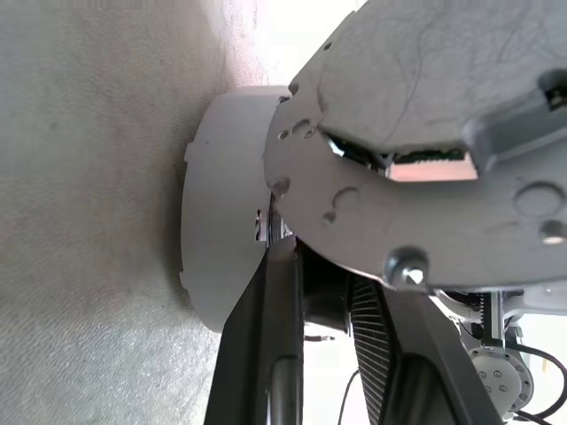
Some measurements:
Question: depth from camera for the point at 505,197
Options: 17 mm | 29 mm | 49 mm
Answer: 49 mm

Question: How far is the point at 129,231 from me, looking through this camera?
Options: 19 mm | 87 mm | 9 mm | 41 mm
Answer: 87 mm

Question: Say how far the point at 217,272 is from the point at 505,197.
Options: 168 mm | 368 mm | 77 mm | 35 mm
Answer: 77 mm

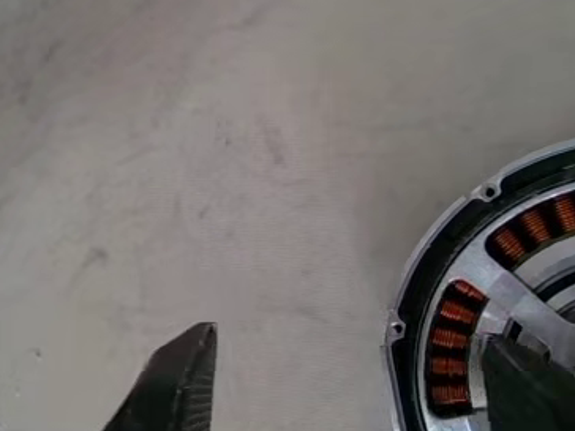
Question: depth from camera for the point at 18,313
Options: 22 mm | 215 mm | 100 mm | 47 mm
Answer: 215 mm

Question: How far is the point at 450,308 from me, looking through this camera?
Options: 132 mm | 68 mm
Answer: 132 mm

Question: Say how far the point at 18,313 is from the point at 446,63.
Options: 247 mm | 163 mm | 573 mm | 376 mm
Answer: 163 mm

